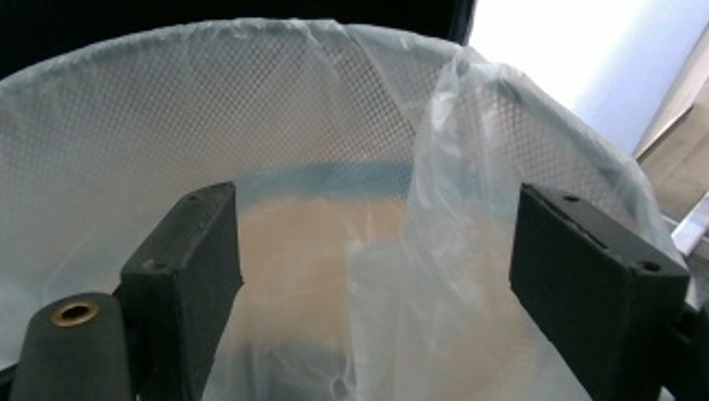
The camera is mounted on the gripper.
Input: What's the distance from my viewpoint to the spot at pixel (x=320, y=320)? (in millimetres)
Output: 329 mm.
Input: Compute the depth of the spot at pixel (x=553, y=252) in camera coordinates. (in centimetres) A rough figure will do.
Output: 9 cm.
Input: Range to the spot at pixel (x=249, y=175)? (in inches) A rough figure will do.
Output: 11 in.
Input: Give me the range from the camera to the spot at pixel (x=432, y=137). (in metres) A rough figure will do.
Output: 0.22 m.
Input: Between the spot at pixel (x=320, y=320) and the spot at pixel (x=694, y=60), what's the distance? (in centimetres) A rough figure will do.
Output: 168 cm.
